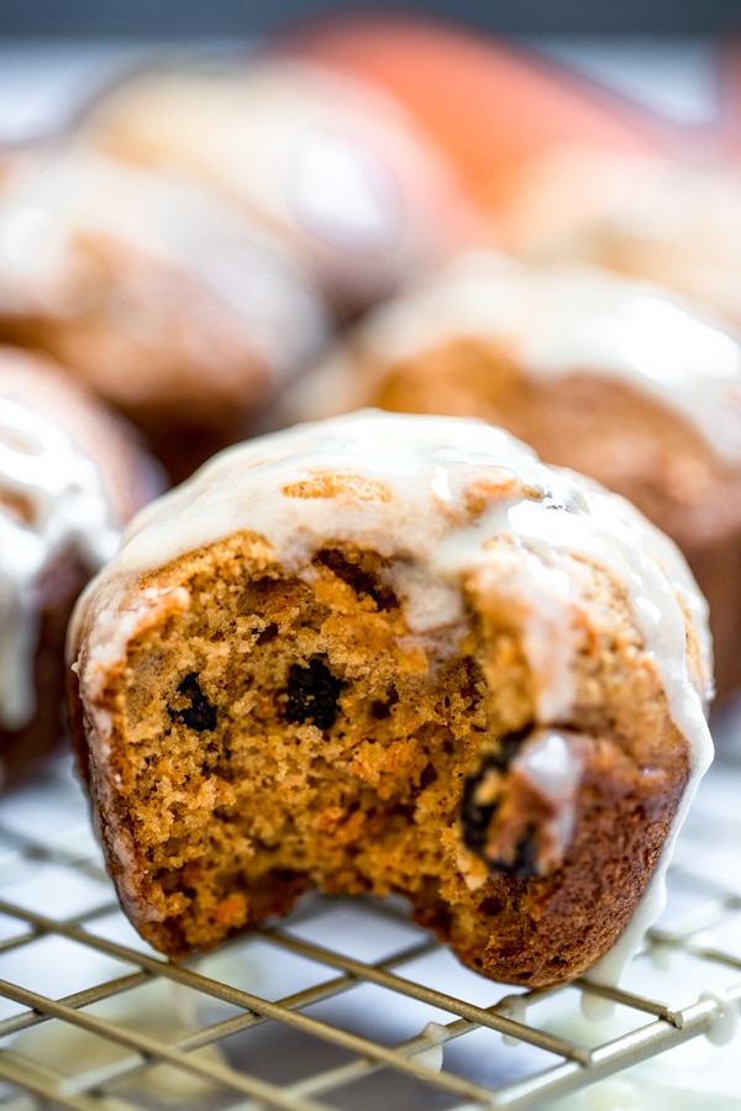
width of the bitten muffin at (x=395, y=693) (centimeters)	6.5
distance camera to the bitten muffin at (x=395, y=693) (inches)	9.1
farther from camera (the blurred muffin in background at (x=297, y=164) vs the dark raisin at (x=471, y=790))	blurred muffin in background
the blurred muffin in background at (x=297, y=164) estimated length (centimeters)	7.4
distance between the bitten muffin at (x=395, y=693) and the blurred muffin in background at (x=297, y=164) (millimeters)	213
